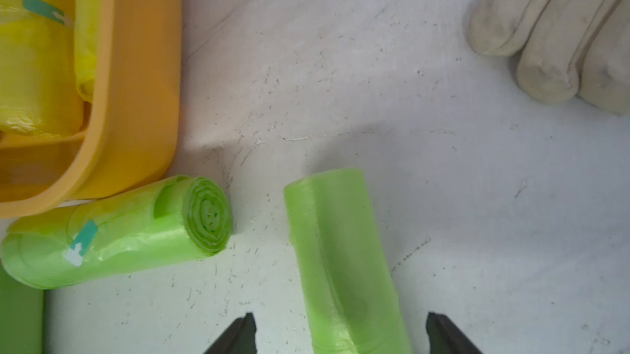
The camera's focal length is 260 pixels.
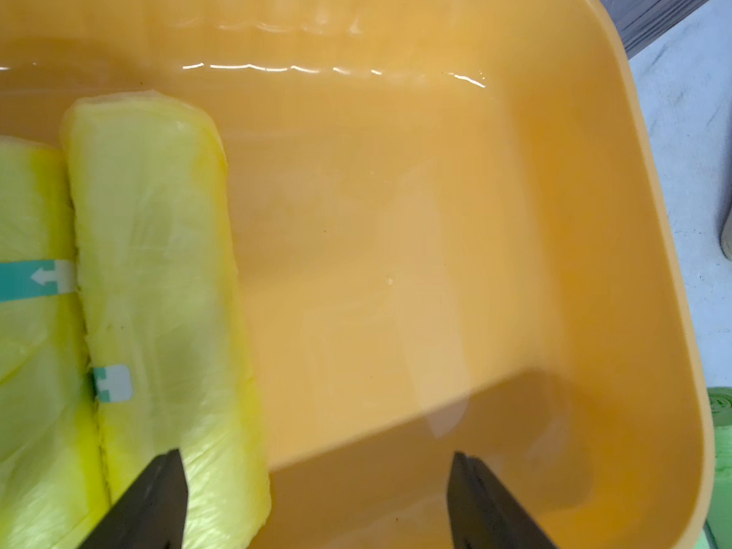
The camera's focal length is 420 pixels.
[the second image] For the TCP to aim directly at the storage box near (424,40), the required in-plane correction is 45 millimetres to the right and 79 millimetres up.
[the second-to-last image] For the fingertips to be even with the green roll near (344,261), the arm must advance 41 millimetres.
